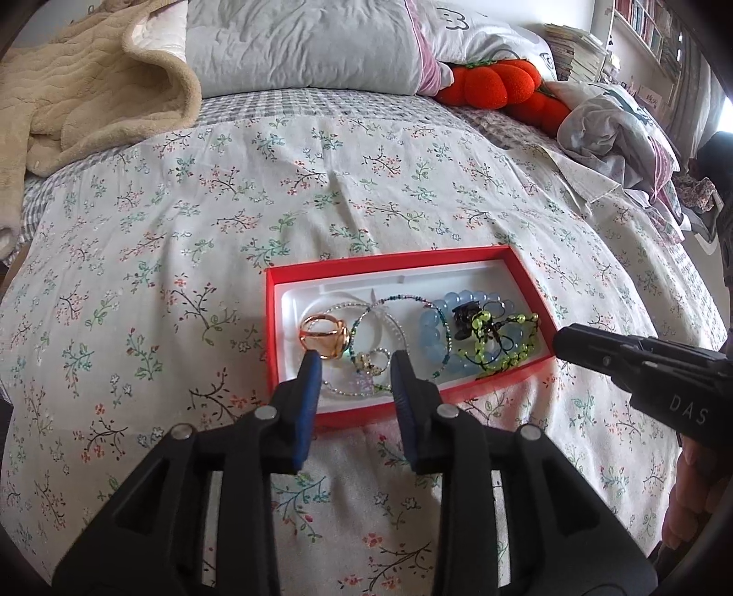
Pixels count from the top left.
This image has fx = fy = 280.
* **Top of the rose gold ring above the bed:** 4.3 centimetres.
